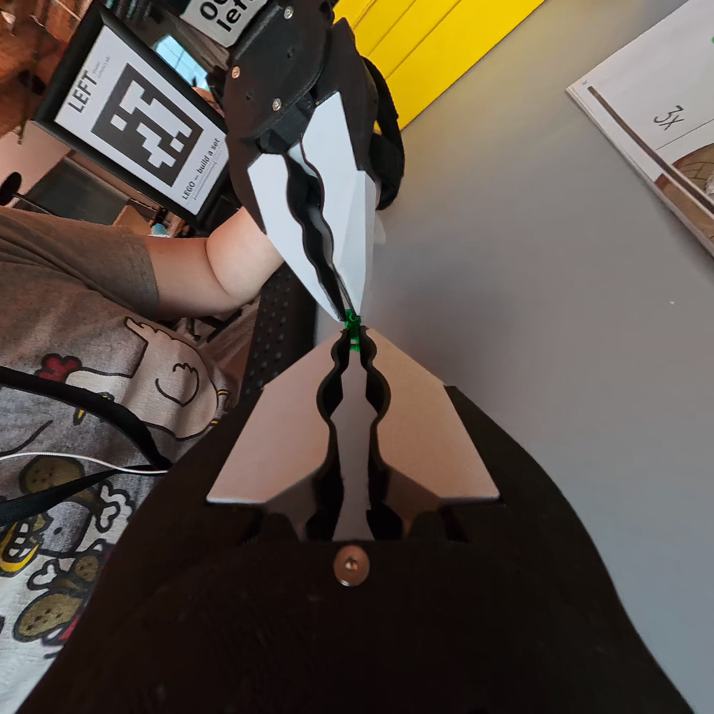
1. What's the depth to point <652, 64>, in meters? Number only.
0.168
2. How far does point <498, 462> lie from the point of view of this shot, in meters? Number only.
0.072
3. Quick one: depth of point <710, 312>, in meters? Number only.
0.112
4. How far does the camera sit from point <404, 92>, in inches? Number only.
12.4
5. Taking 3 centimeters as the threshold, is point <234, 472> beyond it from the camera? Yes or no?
yes
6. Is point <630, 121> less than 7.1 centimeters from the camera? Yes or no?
no
